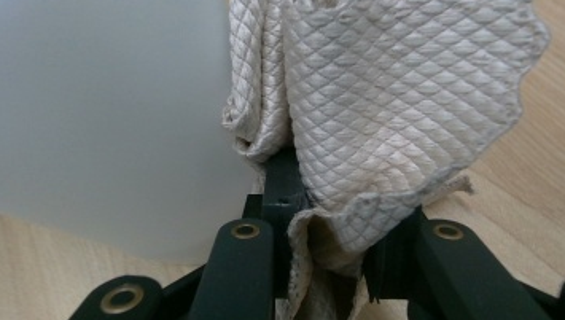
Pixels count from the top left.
distance from camera to the cloth @ 389,107: 6 cm.
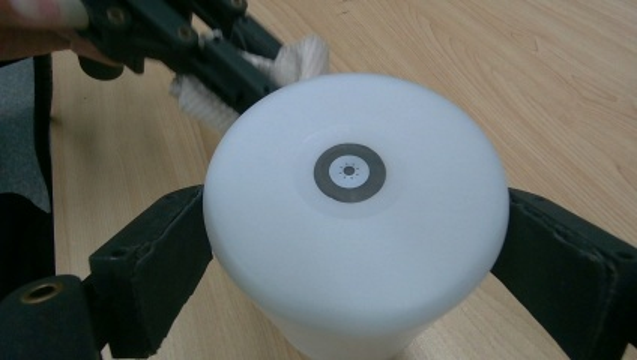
distance from camera to the cloth @ 301,62: 13 cm.
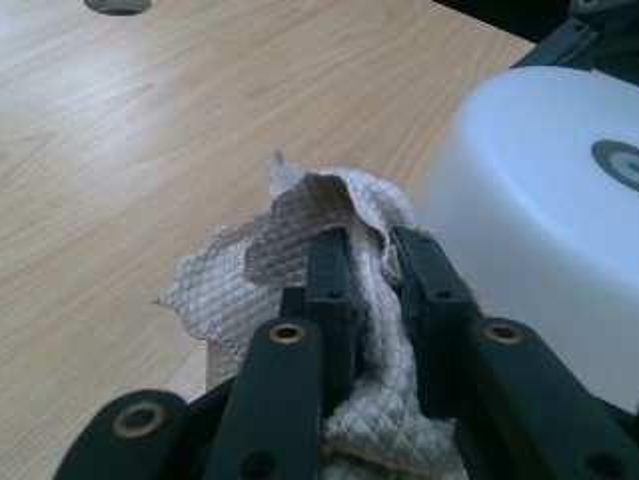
distance from camera to point 516,329: 7 cm.
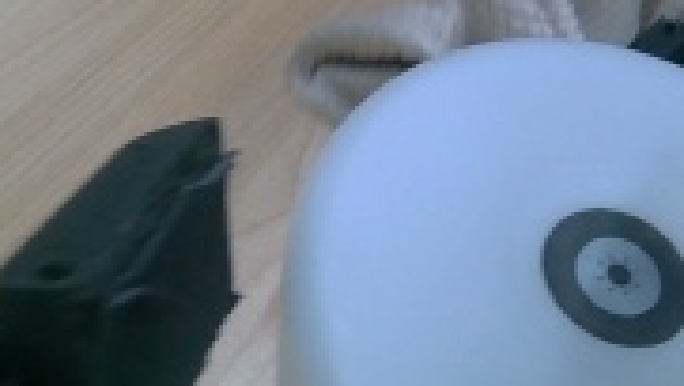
distance from camera to point 682,134: 10 cm.
